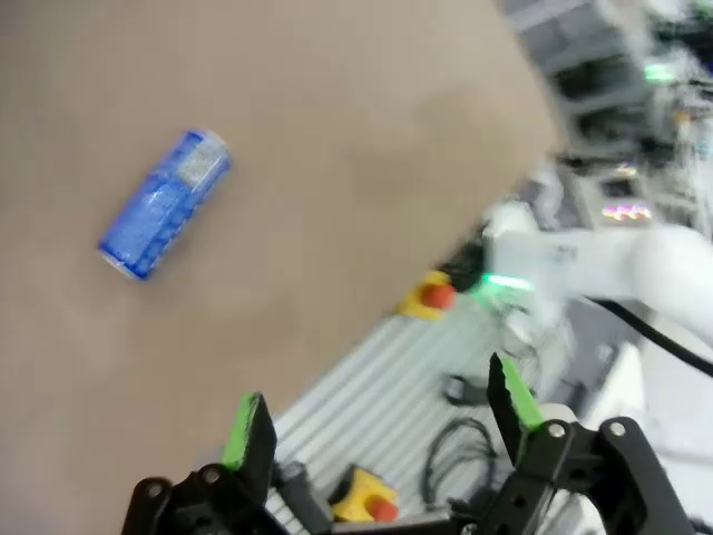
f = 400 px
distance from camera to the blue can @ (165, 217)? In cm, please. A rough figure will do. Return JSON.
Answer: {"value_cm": 29}
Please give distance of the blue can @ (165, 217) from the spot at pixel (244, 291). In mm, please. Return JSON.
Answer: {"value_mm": 111}
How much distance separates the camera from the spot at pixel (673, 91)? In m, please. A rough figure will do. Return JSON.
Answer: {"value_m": 1.64}
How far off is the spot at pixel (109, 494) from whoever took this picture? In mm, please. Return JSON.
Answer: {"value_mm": 299}
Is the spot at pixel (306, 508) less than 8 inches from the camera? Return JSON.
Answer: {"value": false}
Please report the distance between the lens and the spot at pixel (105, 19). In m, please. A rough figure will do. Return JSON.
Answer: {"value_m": 0.29}
